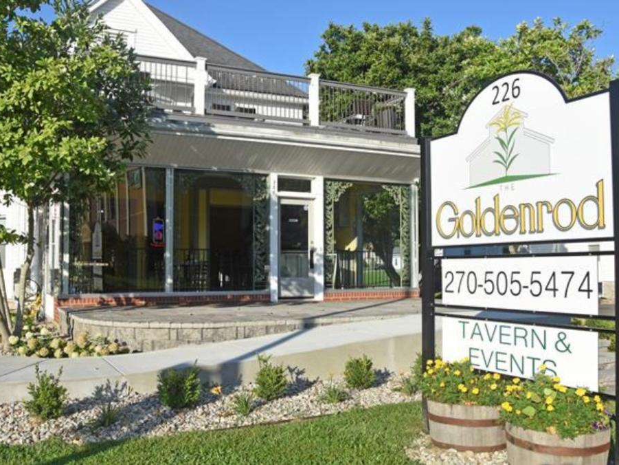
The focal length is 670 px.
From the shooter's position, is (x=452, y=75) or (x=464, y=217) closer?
(x=464, y=217)

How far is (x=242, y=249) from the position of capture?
14.3m

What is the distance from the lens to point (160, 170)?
13.4 metres

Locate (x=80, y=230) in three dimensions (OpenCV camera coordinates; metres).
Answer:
(-4.38, -0.03, 12.80)

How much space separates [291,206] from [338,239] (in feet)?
4.41

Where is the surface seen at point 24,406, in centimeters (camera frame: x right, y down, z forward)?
(-271, 165, 635)

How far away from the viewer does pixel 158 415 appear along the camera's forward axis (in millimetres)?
6499

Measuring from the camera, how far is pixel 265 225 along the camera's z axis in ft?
47.1

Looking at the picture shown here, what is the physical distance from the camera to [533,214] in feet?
16.6

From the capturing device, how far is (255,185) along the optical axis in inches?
563

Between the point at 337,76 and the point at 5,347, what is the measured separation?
735 inches

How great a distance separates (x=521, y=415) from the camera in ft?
14.8

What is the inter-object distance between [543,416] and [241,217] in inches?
413

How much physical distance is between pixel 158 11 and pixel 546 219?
2078 cm

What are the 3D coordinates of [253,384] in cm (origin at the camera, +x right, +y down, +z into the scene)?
(-66, 178, 780)

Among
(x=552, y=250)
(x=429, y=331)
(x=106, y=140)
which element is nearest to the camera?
(x=429, y=331)

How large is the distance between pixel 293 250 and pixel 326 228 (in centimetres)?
91

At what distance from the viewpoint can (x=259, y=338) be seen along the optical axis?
961cm

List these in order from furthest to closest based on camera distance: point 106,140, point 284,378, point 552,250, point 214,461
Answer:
point 552,250, point 106,140, point 284,378, point 214,461

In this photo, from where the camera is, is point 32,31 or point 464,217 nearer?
point 464,217

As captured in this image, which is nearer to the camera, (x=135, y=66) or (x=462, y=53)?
(x=135, y=66)

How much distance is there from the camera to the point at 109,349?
8902mm

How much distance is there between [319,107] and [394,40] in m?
10.2
